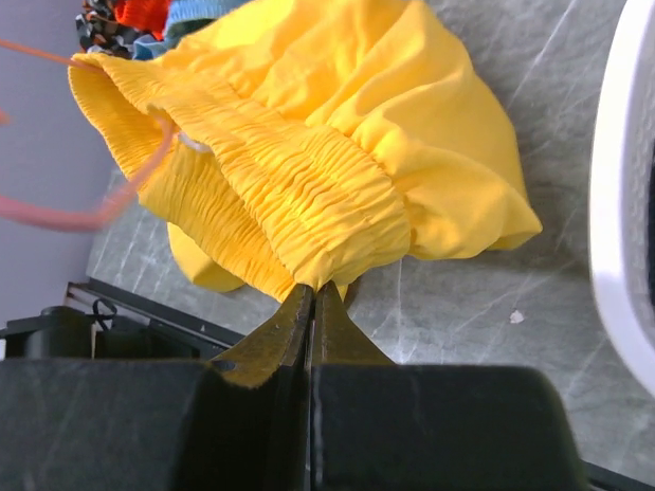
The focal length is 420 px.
For this image, determine the depth of the point at (22, 352).
~40.3cm

For this image, determine the depth of the point at (588, 461).
~23.3cm

For this image, determine the depth of the point at (47, 204).
~67.1cm

For this image, determine the depth of the point at (307, 65).
~23.5cm

